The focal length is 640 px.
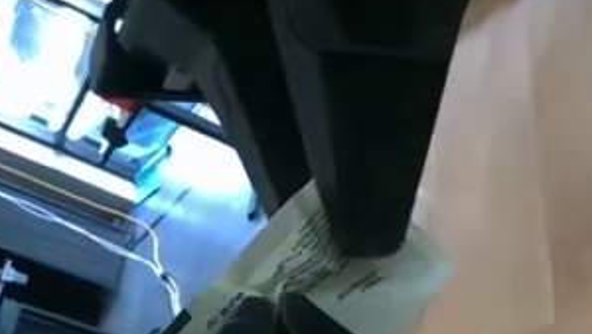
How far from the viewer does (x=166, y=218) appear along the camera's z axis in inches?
159.49

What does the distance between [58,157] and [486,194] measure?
13.689 feet

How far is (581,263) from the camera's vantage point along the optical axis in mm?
369

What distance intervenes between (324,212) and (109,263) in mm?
4221

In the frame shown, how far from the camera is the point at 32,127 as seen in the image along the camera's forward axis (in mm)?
4140

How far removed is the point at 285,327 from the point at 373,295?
3.3cm

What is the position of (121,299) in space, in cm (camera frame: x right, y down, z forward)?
(-113.6, 85.9, 400.0)

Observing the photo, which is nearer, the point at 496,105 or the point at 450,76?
the point at 496,105

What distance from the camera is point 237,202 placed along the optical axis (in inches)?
124.57

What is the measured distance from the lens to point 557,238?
39.0 centimetres

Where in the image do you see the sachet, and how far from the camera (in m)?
(326,269), 0.117 m

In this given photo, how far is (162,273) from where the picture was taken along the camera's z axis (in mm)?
3690

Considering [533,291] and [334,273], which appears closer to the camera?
[334,273]

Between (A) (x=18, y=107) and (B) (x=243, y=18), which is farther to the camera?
(A) (x=18, y=107)

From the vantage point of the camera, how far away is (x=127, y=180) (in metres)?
4.400

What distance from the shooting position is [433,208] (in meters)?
0.502

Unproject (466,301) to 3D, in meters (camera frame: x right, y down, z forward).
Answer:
(0.110, 0.088, 0.429)

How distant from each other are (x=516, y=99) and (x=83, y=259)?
3.921 meters
